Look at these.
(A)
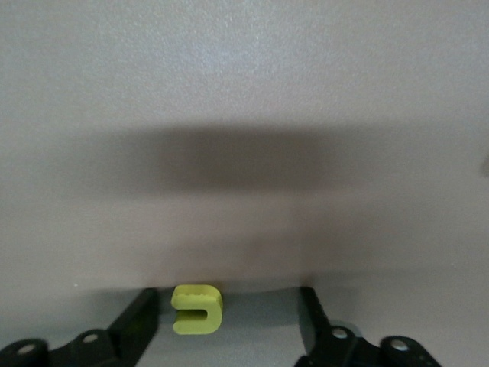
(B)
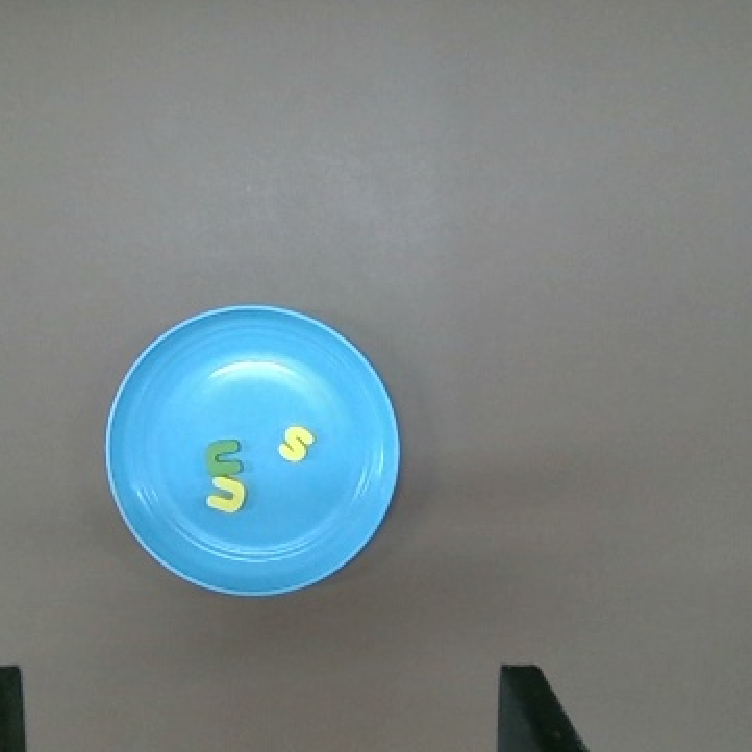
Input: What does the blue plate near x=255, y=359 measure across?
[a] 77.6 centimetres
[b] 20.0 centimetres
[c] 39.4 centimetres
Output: [b]
